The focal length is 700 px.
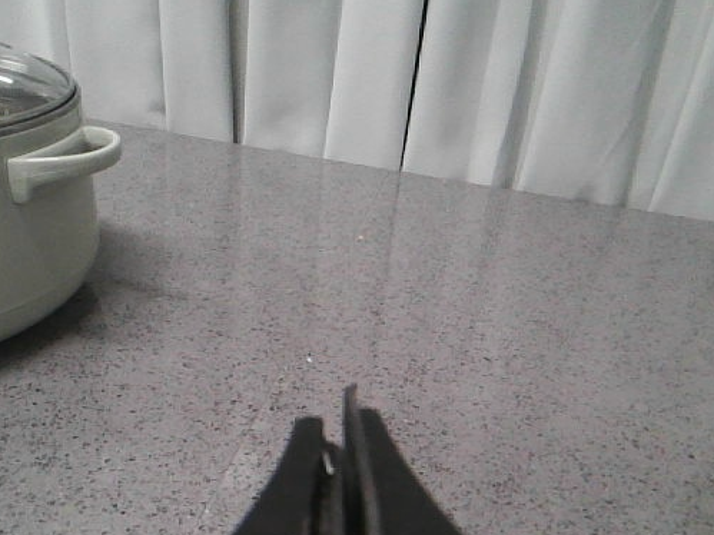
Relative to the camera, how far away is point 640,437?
411mm

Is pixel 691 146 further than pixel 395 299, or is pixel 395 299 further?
pixel 691 146

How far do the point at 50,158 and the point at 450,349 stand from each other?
0.271 metres

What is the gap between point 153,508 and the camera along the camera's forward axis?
0.320 meters

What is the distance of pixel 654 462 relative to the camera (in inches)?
15.48

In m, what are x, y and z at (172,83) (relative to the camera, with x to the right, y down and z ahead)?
(-0.214, -0.213, 0.813)

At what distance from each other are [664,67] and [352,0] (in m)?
0.318

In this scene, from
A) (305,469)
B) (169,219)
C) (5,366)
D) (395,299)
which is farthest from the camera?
(169,219)

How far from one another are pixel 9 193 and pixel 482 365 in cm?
29.8

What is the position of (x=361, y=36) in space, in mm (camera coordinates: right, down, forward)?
(4, -244, 749)

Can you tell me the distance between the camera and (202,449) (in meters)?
0.358

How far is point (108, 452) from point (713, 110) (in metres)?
0.645

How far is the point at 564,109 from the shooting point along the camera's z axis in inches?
29.07

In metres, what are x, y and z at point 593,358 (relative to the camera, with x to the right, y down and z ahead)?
(0.159, 0.061, 0.484)

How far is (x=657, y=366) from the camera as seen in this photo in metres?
0.484

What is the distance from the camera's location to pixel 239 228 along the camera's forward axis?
0.613 meters

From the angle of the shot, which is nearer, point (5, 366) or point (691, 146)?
point (5, 366)

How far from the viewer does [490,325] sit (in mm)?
509

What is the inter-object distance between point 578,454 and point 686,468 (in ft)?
0.187

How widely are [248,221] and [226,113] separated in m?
0.242

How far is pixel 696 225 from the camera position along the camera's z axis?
2.448ft

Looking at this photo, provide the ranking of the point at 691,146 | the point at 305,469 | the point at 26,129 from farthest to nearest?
the point at 691,146, the point at 26,129, the point at 305,469
